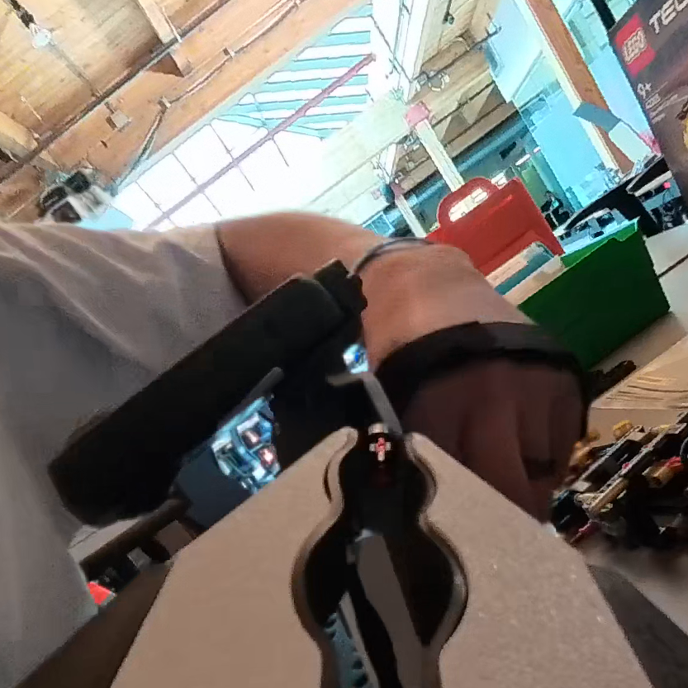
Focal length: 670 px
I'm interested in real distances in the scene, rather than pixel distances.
Going straight from the spot at pixel (652, 49) to the spot at pixel (240, 286) covers 439 millimetres.
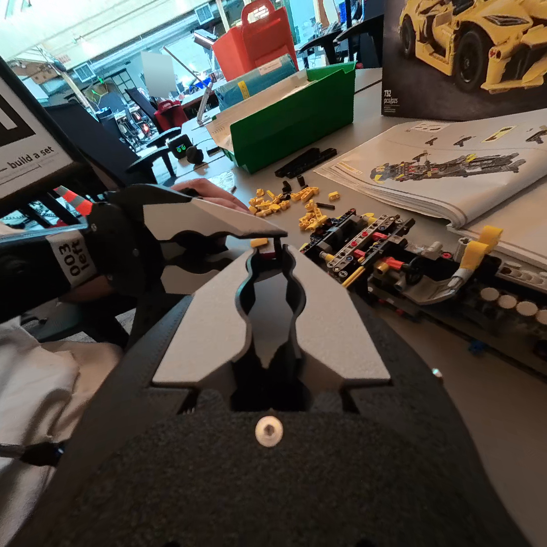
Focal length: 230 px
Going straight from the spot at pixel (345, 337) to the spot at pixel (51, 36) covers 6777 millimetres.
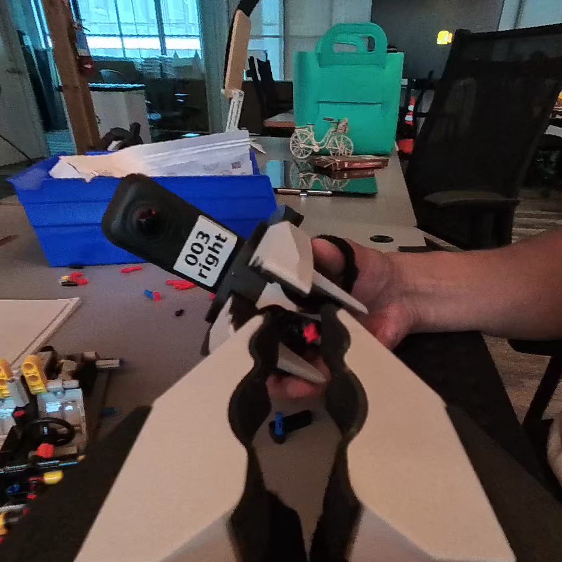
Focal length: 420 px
Going straight from the spot at pixel (305, 342) to the spot at pixel (418, 346) covers 214 millimetres.
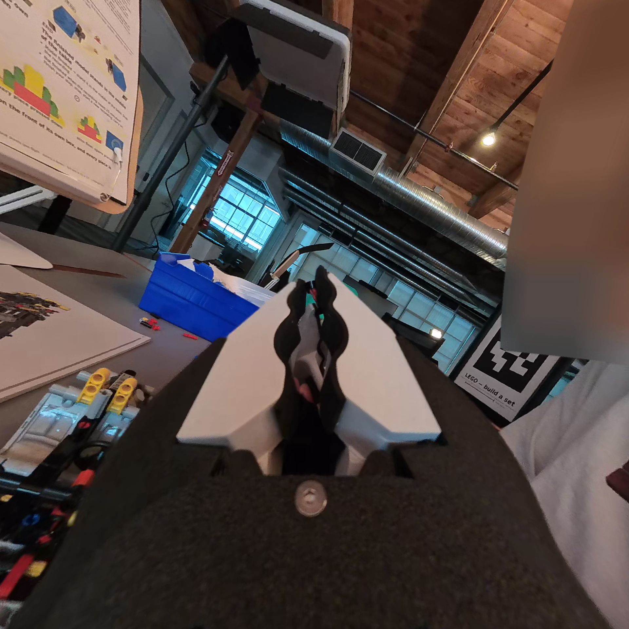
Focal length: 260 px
Going straight from the spot at pixel (85, 463) to the spot at pixel (175, 344) covers 278 millimetres.
